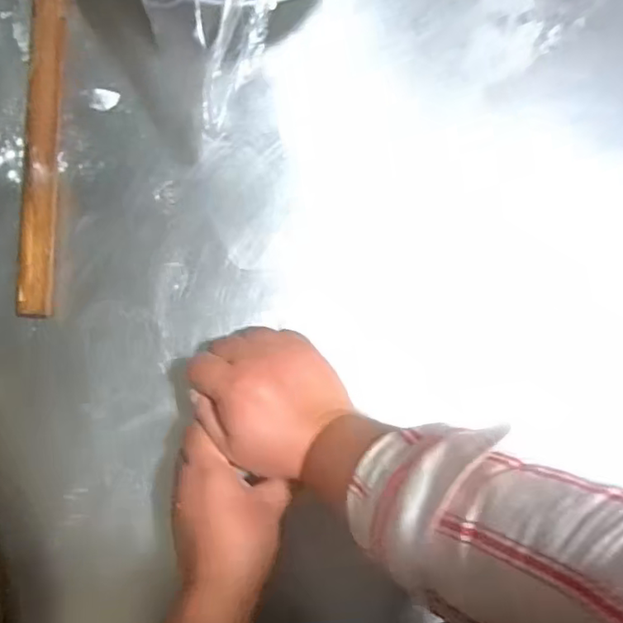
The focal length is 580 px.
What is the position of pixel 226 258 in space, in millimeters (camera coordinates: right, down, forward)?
(-68, -41, 454)

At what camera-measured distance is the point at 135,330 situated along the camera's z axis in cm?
44.0

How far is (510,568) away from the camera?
0.240 m

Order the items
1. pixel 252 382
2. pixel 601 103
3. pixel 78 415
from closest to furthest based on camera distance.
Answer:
pixel 252 382
pixel 78 415
pixel 601 103

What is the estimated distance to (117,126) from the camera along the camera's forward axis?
461mm

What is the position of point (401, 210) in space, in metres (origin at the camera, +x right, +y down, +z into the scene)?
(0.078, -0.088, 0.539)

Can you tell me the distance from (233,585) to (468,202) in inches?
15.01

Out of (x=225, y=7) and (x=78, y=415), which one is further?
(x=78, y=415)

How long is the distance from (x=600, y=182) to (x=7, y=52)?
0.495 meters

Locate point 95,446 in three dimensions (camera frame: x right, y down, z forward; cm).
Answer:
(-16.8, 10.5, 42.2)

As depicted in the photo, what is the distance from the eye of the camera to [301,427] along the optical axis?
14.72 inches

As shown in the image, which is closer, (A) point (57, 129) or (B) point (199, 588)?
(B) point (199, 588)

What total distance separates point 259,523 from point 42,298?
0.768ft

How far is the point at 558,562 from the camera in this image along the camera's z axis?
0.742 ft

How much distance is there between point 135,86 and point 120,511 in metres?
0.336

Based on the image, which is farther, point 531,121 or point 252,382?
point 531,121

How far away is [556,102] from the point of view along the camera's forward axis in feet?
1.656

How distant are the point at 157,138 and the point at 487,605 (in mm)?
393

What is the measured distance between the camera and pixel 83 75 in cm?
46.4

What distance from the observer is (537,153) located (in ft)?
1.708

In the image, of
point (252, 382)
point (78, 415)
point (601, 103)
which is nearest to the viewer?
point (252, 382)

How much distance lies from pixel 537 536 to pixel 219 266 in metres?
0.299

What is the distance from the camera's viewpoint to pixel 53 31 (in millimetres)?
437
